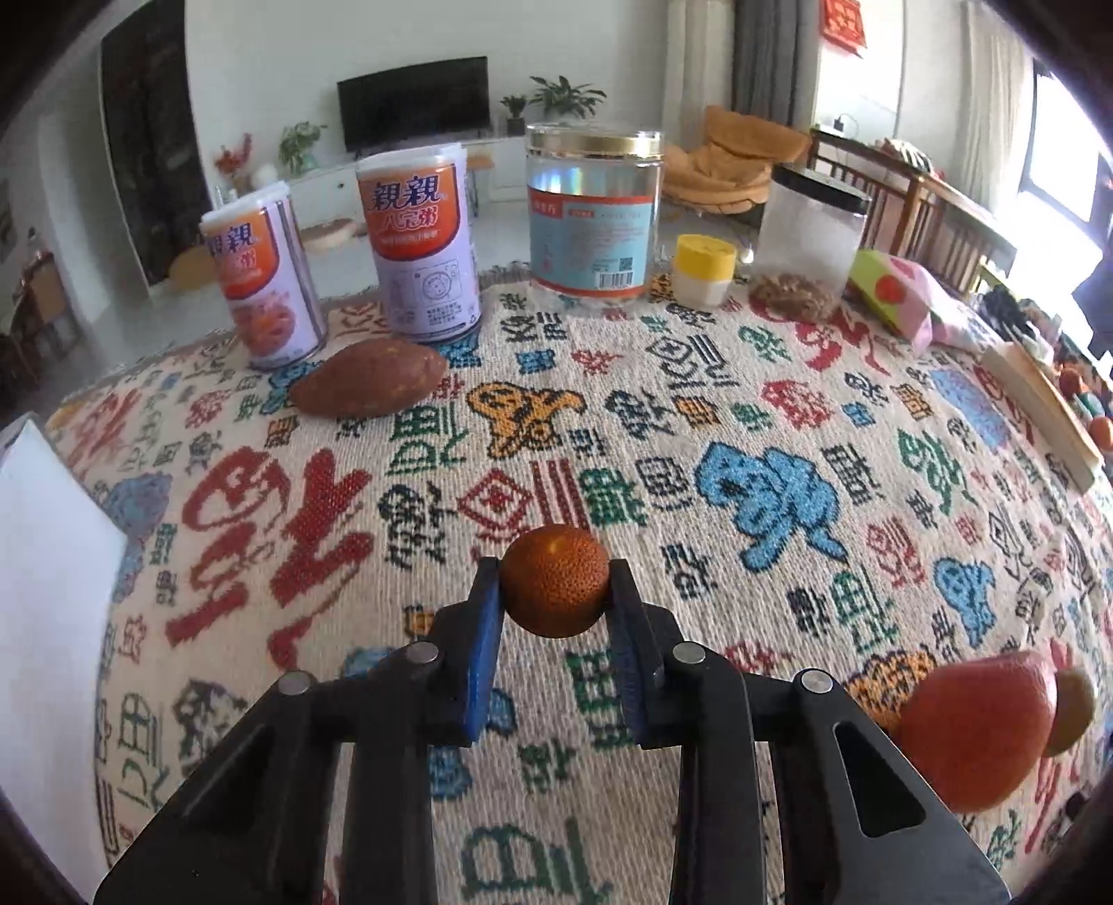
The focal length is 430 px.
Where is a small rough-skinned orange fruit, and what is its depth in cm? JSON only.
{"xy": [554, 573], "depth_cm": 10.2}
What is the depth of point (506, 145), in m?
1.885
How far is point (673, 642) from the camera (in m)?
0.080
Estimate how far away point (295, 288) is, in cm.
22.3
